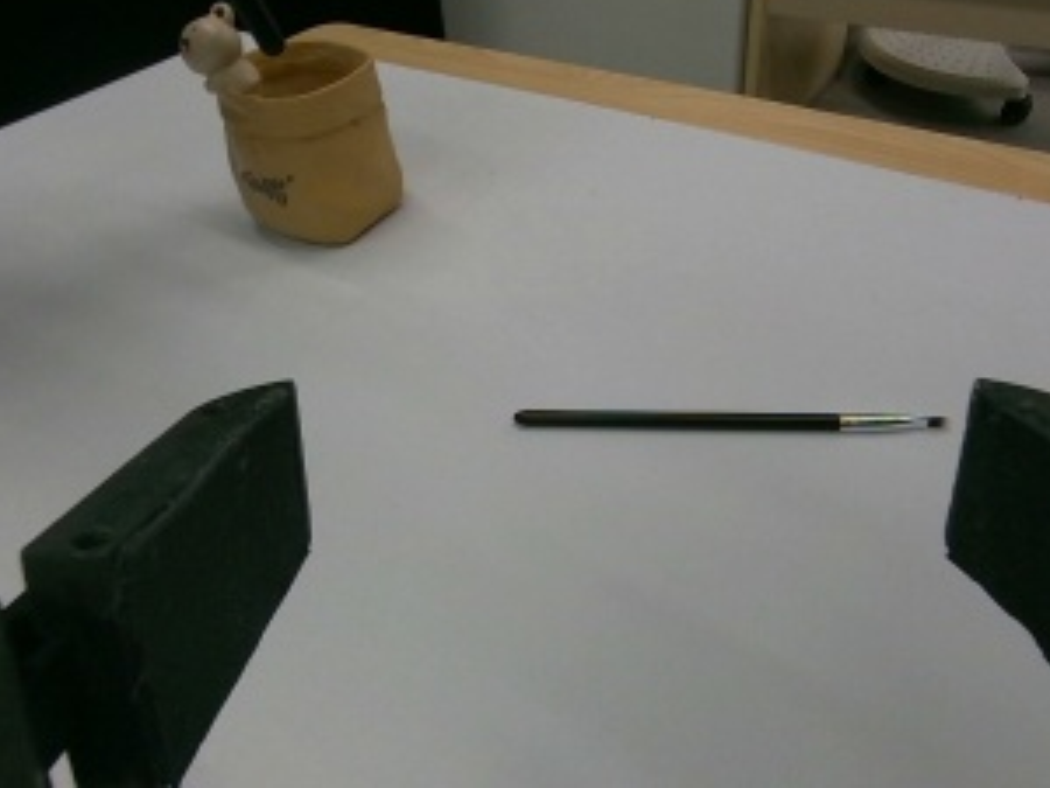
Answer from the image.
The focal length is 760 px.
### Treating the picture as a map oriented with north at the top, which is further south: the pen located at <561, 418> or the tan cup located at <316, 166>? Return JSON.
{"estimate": "the pen"}

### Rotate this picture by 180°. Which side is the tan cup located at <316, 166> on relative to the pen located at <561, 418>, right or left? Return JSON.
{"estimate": "right"}

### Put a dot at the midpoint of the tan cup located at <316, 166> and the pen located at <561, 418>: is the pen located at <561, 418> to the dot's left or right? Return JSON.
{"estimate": "right"}

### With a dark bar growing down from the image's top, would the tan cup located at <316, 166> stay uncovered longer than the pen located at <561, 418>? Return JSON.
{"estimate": "no"}

